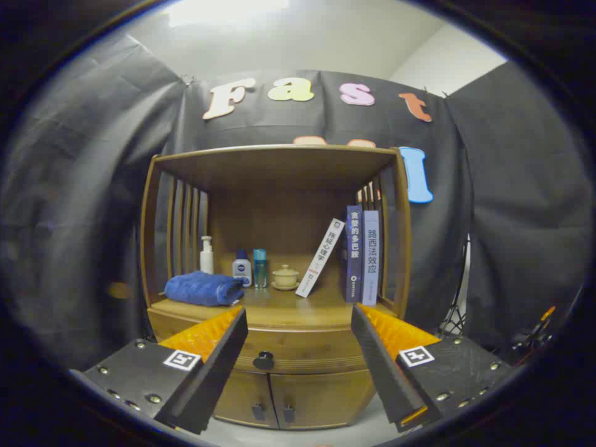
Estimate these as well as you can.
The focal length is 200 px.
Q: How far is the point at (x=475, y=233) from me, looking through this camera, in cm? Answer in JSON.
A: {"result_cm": 74.8}
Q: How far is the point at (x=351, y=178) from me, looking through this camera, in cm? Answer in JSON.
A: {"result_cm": 54.3}
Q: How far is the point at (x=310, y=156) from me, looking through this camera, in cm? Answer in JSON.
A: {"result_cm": 39.8}
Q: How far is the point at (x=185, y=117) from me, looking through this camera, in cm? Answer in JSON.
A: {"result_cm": 85.6}
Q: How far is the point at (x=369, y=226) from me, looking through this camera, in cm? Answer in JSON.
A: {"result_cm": 43.5}
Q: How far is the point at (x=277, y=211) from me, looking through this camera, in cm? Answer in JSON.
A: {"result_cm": 69.7}
